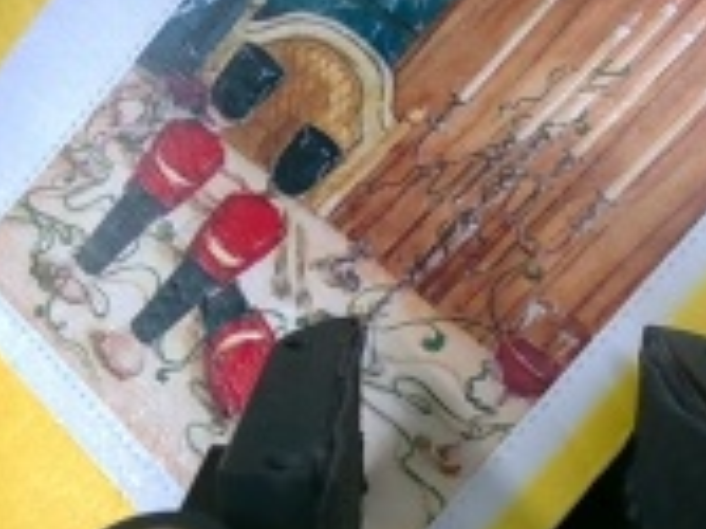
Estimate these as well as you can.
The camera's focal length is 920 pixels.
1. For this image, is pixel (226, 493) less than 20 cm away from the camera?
yes
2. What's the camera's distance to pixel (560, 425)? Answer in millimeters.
roughly 96 mm
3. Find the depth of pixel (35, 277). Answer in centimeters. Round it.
roughly 14 cm
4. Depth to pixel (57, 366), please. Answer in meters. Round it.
roughly 0.14 m
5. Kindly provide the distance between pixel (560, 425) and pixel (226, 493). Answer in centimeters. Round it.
roughly 4 cm
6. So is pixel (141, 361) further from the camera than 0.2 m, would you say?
no
